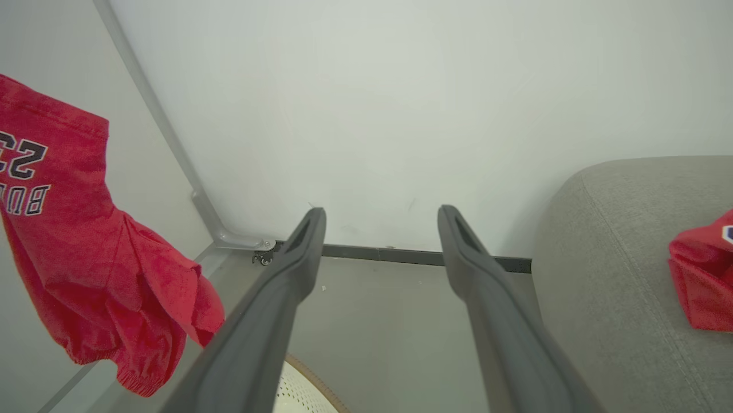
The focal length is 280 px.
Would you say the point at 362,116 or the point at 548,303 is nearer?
the point at 548,303

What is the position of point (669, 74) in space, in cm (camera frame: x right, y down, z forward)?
(43.6, -18.4, 38.3)

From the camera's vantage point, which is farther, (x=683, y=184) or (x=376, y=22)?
(x=376, y=22)

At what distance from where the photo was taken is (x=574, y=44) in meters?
0.401

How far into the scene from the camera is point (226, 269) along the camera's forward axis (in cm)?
87.1

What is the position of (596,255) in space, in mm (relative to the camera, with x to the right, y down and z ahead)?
(267, 60, 320)

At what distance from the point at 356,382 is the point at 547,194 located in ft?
1.690

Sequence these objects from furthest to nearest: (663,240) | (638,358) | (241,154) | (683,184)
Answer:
1. (241,154)
2. (683,184)
3. (663,240)
4. (638,358)

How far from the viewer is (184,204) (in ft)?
2.512

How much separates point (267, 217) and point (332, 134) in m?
0.354

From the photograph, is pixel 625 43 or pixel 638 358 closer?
pixel 638 358

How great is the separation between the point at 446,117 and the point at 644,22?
0.291 metres

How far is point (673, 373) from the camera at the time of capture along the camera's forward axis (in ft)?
0.658

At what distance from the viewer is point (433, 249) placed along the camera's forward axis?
27.97 inches

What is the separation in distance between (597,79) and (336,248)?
2.174 ft

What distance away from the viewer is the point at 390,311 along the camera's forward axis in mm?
651

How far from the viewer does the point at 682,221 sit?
27.6 cm

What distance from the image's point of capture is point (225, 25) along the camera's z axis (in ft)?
1.772

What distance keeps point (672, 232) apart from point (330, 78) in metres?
0.534

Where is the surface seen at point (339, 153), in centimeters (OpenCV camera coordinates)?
(-5.6, -11.2, 63.1)

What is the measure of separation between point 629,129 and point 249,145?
74.7 centimetres

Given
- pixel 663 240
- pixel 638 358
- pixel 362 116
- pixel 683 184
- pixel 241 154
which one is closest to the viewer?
pixel 638 358

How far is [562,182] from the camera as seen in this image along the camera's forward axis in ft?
1.715
